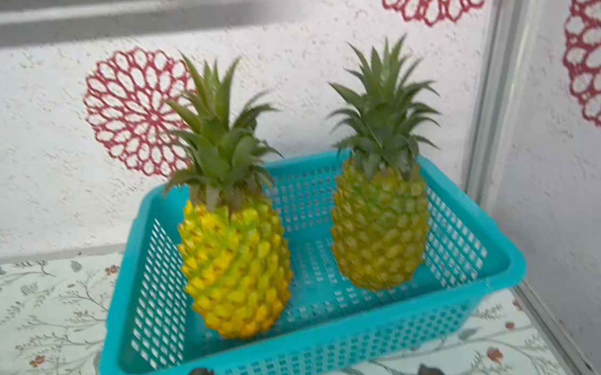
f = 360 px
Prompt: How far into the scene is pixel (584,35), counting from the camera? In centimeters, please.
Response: 34.2

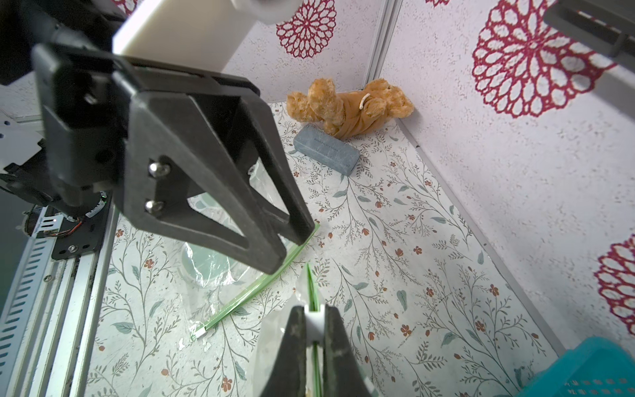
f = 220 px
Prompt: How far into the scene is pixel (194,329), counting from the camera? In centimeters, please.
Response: 34.6

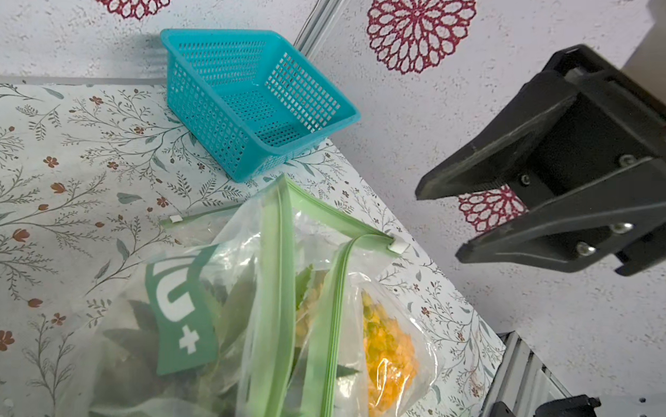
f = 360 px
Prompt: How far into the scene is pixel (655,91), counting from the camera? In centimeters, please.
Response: 19.8

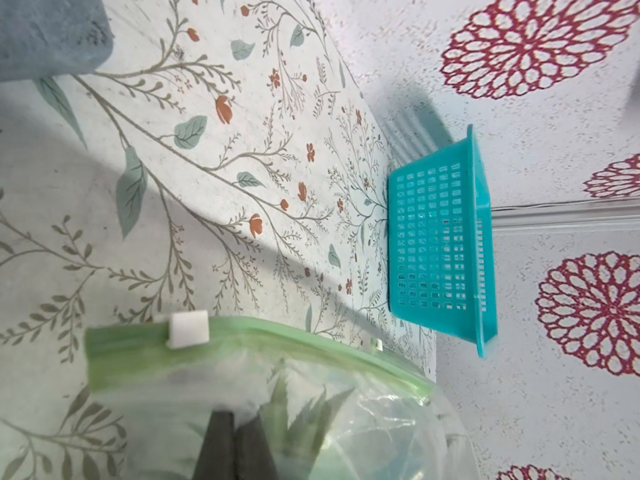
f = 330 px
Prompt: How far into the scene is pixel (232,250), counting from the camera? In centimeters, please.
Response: 19.8

